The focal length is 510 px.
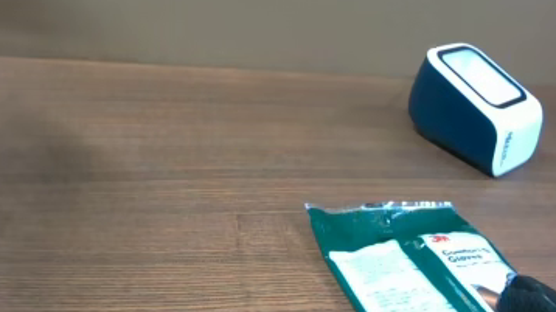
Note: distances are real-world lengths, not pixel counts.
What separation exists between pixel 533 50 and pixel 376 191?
15.95 inches

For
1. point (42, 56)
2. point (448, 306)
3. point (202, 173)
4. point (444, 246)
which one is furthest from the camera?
point (42, 56)

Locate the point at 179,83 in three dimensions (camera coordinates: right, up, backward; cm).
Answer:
(-11.3, 8.3, -56.7)

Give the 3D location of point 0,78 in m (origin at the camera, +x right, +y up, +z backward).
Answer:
(-0.295, 0.082, -0.510)

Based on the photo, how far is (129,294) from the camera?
12.10 inches

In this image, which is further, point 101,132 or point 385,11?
point 385,11

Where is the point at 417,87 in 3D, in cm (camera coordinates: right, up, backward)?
(14.3, 7.1, -53.3)

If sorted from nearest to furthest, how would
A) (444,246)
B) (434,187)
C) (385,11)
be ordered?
(444,246) → (434,187) → (385,11)

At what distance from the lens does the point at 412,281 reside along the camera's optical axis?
33.5cm

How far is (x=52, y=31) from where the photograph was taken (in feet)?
1.837

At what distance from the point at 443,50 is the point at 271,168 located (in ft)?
0.724

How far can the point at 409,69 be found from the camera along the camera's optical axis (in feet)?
2.233

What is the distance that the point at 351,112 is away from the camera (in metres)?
0.567

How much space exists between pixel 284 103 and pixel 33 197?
287mm

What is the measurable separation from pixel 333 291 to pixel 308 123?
0.227m

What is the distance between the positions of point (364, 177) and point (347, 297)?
5.92 inches

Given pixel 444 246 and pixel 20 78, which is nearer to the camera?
pixel 444 246

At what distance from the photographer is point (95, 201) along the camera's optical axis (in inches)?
14.72

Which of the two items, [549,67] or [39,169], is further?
[549,67]

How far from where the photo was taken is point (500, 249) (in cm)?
40.7

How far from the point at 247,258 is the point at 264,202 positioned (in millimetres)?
66

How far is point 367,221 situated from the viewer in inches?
15.58

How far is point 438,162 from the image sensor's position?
506 mm
